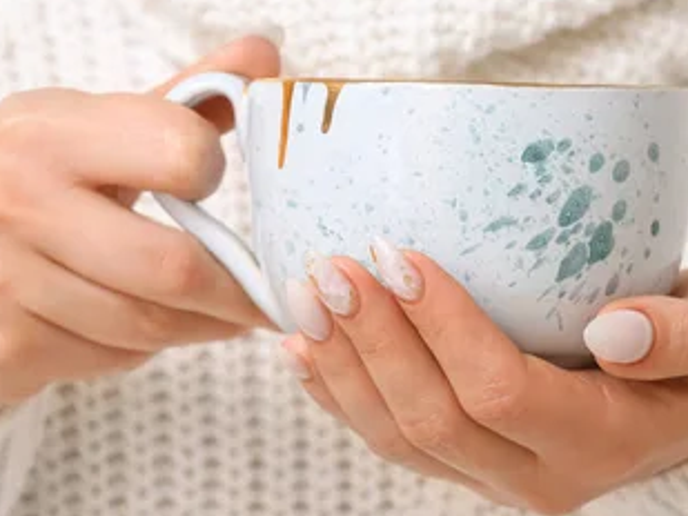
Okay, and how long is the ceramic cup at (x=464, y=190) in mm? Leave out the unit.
131

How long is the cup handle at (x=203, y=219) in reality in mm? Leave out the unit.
75

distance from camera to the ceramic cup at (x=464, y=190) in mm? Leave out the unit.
566

